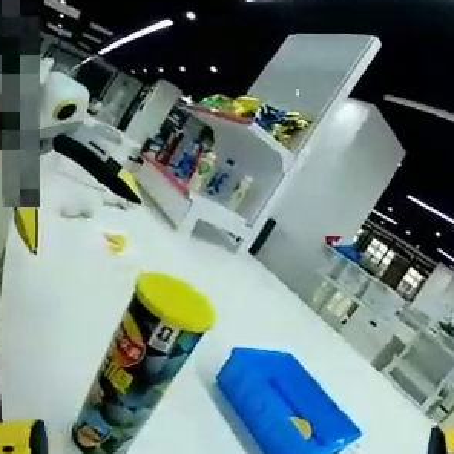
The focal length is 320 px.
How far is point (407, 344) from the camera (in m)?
2.27
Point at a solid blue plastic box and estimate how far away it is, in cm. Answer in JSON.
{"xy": [269, 402], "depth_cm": 45.2}
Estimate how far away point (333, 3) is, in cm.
202.6
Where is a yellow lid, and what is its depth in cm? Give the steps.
Position in the image: (166, 295)
Opposite edges: (137, 283), (213, 322)
Size in the image = sqrt((213 - 137)**2 + (322 - 283)**2) = 85 px
Actual size ~ 6.8 cm
Depth = focal length * actual size / size in the image = 320 * 6.8 / 85 = 25.6 cm
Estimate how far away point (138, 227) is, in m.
1.06
